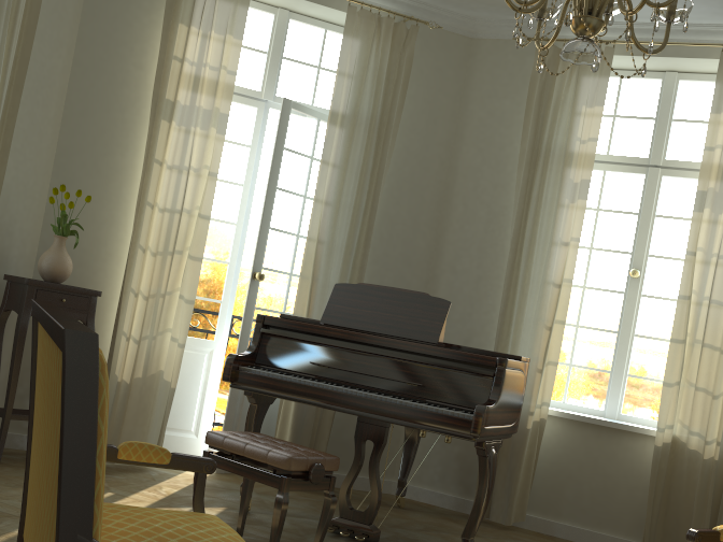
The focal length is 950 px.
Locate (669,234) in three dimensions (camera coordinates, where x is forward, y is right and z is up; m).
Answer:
(6.86, 2.19, 0.25)

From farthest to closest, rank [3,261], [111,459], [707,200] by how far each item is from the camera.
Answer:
[707,200], [3,261], [111,459]

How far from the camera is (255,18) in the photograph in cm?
704

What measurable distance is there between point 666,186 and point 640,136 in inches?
16.7

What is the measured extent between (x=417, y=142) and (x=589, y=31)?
13.5 feet

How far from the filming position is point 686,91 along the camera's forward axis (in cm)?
695

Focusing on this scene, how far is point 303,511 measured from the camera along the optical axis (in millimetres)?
5846

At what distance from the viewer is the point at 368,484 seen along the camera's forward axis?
7.01 m

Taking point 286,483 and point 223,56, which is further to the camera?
point 223,56

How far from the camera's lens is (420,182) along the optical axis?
717 cm

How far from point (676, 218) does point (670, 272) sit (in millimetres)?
385

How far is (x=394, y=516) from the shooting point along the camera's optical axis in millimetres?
6216

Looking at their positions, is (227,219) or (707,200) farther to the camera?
(227,219)

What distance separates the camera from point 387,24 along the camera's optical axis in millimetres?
6890

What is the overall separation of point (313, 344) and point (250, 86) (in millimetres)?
2494

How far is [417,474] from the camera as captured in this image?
7034 millimetres

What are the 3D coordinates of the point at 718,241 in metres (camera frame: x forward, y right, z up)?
(6.27, 2.32, 0.19)

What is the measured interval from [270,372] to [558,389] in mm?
2658

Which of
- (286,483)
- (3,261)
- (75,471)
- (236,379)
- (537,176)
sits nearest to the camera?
(75,471)

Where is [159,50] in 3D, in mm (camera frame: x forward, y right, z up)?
(6284, -1322, 1446)

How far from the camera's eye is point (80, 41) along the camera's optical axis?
6.30 m

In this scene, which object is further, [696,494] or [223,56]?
[223,56]

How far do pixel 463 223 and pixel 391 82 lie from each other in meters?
1.16
